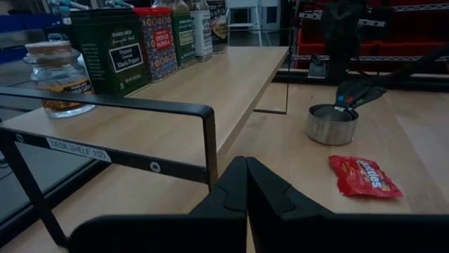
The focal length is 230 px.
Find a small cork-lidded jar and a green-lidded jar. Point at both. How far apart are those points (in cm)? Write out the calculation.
Small cork-lidded jar: at (58, 74), depth ≈ 18.3 cm
Green-lidded jar: at (106, 27), depth ≈ 19.8 cm
Difference across the image ≈ 5.5 cm
Depth difference = 19.8 - 18.3 = 1.5 cm
Total distance = √(difference across the image² + depth difference²) = √(5.5² + 1.5²) = 5.7 cm
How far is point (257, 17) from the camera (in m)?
5.10
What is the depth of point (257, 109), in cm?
55.2
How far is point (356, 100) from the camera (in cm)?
42.3
